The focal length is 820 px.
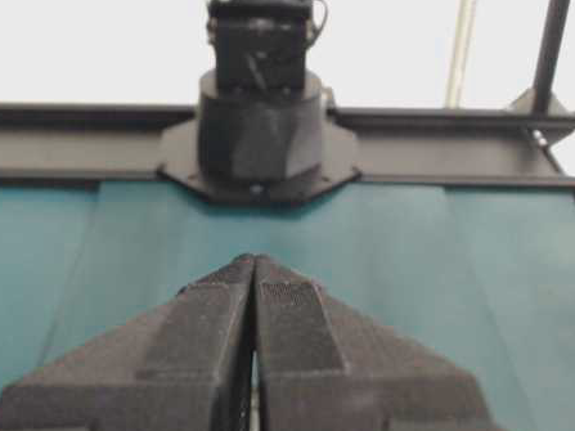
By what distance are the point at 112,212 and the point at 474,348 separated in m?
0.321

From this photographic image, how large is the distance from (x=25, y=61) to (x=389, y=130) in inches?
38.10

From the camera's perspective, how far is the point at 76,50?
5.123ft

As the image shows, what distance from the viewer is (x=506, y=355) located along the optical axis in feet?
1.786

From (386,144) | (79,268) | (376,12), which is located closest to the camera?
(79,268)

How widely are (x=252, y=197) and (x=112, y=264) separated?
132mm

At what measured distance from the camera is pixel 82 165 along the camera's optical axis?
2.493 feet

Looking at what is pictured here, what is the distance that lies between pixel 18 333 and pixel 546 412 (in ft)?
1.136

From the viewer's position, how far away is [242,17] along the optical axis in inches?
23.86

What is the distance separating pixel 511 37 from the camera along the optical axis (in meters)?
1.554

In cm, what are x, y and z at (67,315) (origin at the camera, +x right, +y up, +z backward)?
(-15.2, -6.9, -56.3)

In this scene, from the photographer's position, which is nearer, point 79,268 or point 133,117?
point 79,268

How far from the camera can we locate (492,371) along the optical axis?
527 mm

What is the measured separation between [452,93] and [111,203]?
1.042 m

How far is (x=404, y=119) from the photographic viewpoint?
0.875 meters

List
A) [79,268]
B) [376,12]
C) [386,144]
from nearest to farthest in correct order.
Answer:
[79,268] < [386,144] < [376,12]

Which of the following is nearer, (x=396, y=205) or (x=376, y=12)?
(x=396, y=205)

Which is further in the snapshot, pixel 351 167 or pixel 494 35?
pixel 494 35

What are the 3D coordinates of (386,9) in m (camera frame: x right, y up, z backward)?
(0.184, 0.383, -1.535)

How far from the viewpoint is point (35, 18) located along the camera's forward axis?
5.058 feet

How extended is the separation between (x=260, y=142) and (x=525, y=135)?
33.4cm

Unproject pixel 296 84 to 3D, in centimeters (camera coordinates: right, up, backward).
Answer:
(0.7, 10.4, -65.3)

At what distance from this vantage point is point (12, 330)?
1.810 feet
